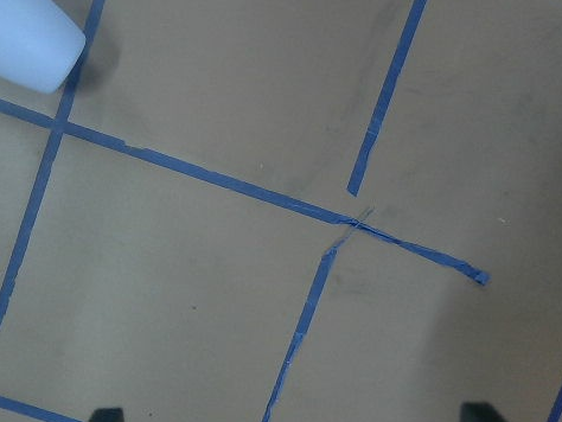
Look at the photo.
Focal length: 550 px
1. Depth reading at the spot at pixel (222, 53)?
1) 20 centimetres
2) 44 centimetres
2
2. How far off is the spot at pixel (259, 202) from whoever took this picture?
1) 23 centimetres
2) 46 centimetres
2
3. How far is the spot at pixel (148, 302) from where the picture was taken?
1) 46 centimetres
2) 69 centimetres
1
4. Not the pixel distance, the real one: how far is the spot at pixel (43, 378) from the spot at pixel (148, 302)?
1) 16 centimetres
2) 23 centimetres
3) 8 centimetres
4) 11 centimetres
4
